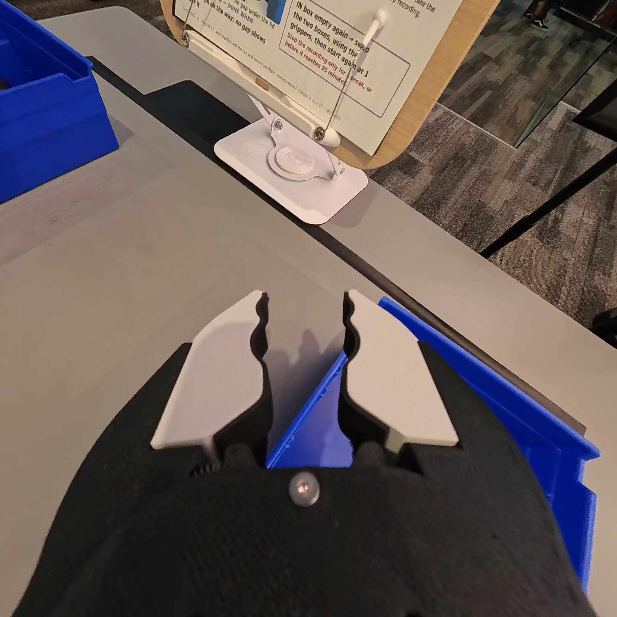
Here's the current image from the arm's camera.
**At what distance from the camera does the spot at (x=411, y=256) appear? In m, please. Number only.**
0.40

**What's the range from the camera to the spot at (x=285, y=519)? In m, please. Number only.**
0.05

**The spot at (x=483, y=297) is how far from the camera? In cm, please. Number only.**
39

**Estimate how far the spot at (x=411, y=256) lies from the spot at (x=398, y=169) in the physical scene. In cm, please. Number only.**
156

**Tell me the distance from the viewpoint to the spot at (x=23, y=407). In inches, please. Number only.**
9

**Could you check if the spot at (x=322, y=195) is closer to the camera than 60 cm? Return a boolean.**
true

